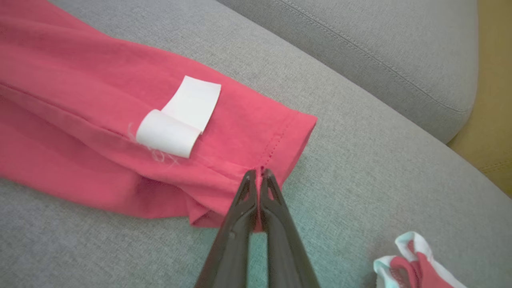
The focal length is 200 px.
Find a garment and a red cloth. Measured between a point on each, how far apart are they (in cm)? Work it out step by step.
Garment: pixel (411, 271), depth ≈ 10.4 cm
Red cloth: pixel (86, 80), depth ≈ 11.0 cm
Gap in the image plane ≈ 21.1 cm
Depth gap = 11.0 - 10.4 = 0.6 cm
Total distance = √(gap in the image plane² + depth gap²) = √(21.1² + 0.6²) = 21.1 cm
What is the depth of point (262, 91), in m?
0.174
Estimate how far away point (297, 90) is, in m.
0.189
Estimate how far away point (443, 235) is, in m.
0.166
